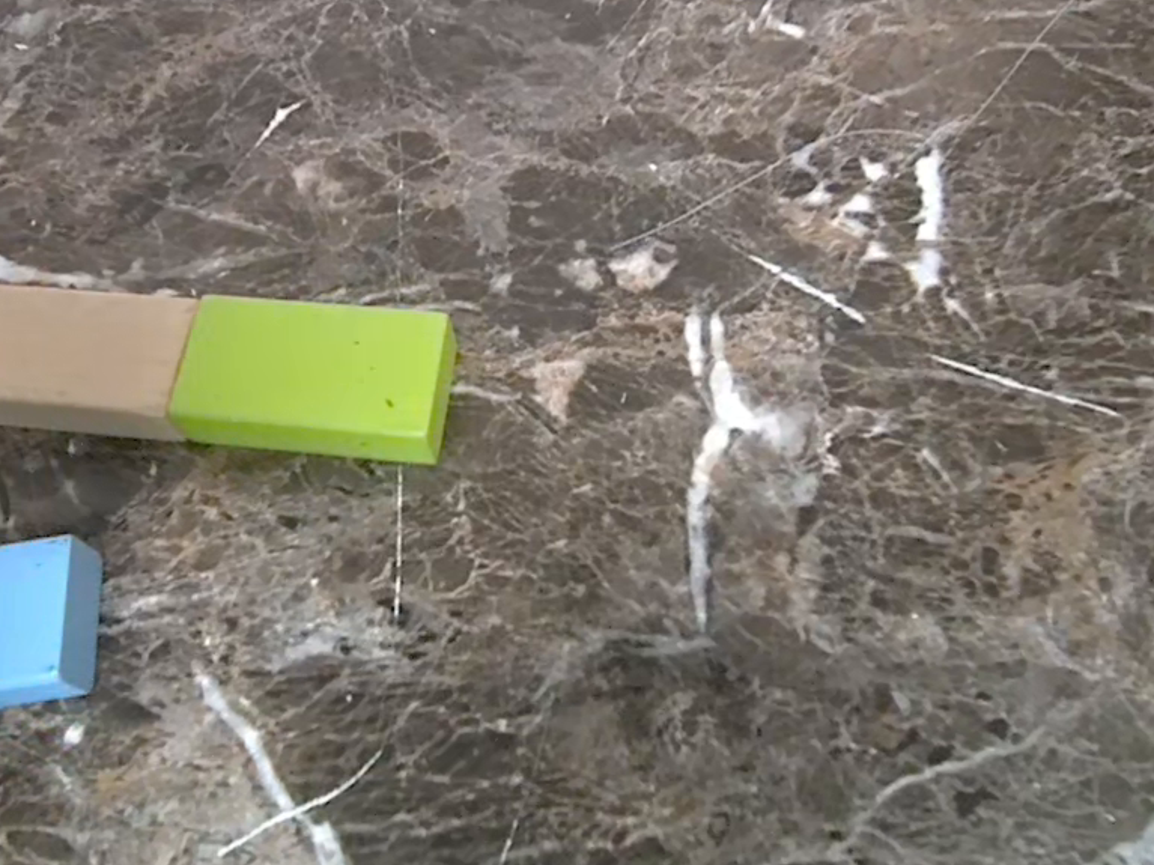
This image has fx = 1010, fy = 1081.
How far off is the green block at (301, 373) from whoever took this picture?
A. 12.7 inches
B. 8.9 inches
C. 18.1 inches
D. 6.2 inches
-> B
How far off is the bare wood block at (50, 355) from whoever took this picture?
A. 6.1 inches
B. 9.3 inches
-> B
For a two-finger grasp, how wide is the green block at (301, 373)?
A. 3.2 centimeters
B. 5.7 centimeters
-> A
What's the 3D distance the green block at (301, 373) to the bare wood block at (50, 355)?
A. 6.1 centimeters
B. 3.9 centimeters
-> A
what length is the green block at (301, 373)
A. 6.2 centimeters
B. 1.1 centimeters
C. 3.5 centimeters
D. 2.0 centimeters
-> A
